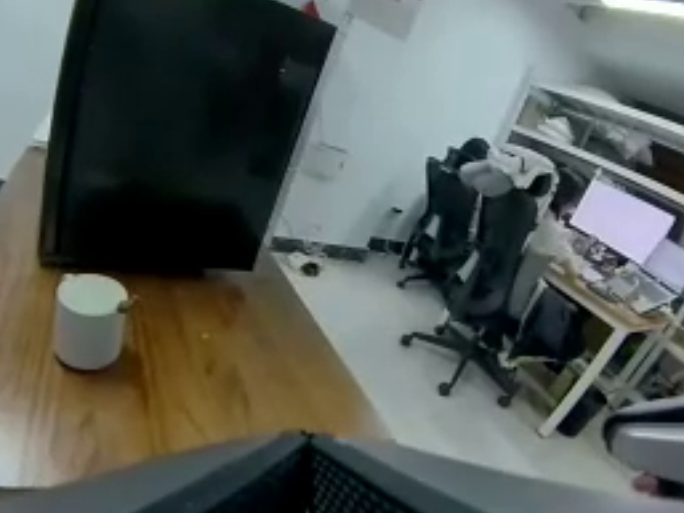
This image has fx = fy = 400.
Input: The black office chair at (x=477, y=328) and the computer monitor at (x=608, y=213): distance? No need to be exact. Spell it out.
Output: forty-four inches
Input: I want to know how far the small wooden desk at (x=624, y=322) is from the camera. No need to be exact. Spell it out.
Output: fifty-nine inches
